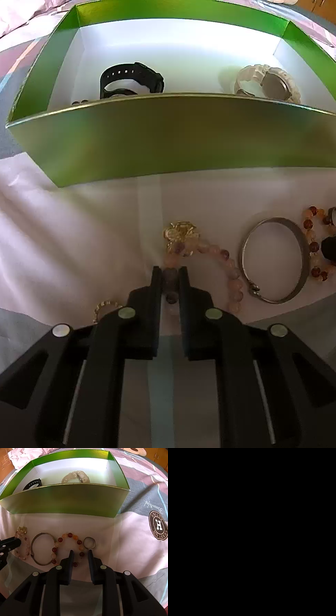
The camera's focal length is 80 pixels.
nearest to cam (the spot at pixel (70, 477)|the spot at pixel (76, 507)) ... The spot at pixel (76, 507).
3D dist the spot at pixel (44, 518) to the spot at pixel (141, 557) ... 20.6 centimetres.
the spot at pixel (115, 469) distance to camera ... 11.3 centimetres.
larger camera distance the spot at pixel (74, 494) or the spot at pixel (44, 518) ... The spot at pixel (44, 518).
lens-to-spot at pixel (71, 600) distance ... 9.8 centimetres.
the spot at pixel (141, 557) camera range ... 11.5 centimetres.
